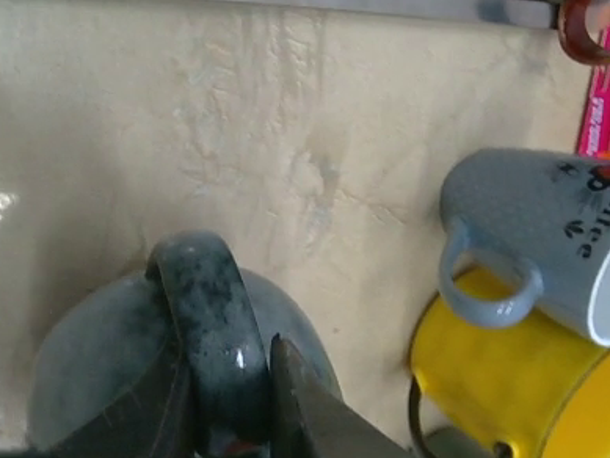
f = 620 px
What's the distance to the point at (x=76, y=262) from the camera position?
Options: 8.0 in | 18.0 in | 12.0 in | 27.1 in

8.0 in

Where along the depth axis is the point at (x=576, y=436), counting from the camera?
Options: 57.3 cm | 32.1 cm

32.1 cm

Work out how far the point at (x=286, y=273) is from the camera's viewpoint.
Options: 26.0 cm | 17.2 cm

26.0 cm

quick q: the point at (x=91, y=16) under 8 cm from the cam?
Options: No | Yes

No

